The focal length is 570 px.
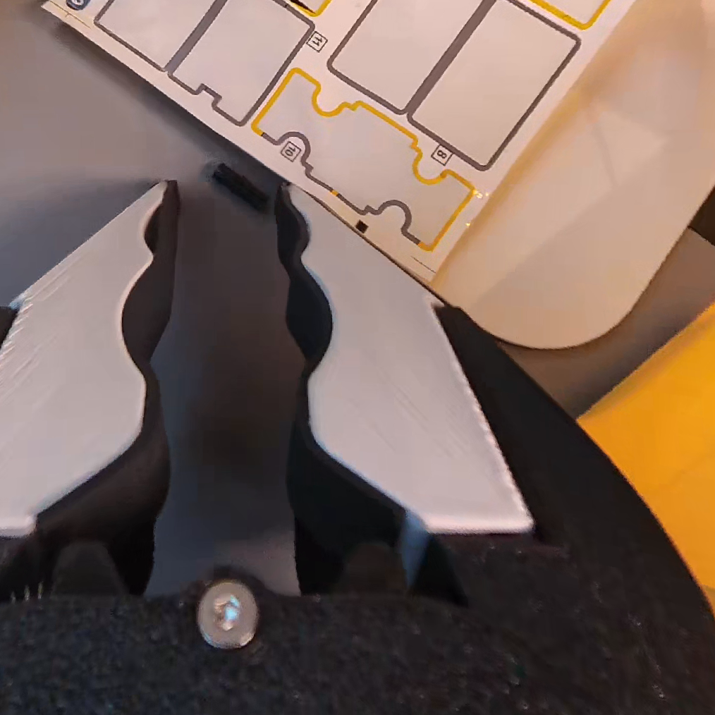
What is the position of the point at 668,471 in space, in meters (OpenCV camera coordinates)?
(0.044, 0.015, 0.105)

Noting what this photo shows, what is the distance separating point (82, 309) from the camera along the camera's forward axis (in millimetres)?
85

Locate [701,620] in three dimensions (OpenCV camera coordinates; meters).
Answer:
(0.031, 0.023, 0.070)

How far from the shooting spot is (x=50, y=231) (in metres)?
0.134

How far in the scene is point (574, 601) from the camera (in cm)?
6.9

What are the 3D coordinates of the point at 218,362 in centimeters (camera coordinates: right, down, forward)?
(-3.9, 0.0, 14.7)

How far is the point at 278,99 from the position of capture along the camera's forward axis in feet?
0.461

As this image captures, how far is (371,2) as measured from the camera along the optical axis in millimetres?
140

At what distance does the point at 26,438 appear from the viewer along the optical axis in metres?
0.068

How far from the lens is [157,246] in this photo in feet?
0.332

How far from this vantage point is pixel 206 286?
145 millimetres

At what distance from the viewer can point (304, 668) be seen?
0.178ft
